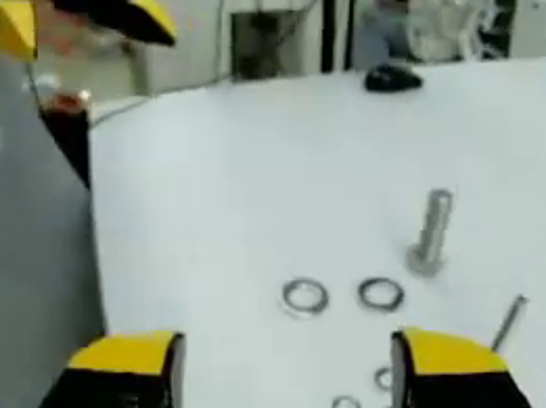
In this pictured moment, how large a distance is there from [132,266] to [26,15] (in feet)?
0.633

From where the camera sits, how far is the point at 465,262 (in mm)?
316

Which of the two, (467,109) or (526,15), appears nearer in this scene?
(467,109)

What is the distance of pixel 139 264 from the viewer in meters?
0.324

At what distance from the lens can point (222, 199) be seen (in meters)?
0.395

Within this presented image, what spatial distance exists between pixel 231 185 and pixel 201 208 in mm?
44

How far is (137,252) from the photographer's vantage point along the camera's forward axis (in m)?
0.335

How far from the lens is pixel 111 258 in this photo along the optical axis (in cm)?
32.8

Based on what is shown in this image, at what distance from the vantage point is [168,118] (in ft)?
1.788

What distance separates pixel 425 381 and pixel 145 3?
0.900 feet

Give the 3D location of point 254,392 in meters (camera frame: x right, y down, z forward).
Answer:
(-0.010, 0.108, 0.237)

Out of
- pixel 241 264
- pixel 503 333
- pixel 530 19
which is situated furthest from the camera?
pixel 530 19

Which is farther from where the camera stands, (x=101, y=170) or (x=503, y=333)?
(x=101, y=170)

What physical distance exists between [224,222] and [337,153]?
161 millimetres

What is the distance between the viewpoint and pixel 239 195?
1.309 ft

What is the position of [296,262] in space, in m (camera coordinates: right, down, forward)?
(0.017, 0.043, 0.326)

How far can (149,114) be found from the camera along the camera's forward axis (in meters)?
0.555

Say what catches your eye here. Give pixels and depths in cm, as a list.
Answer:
- washers (304, 296): 29.8 cm
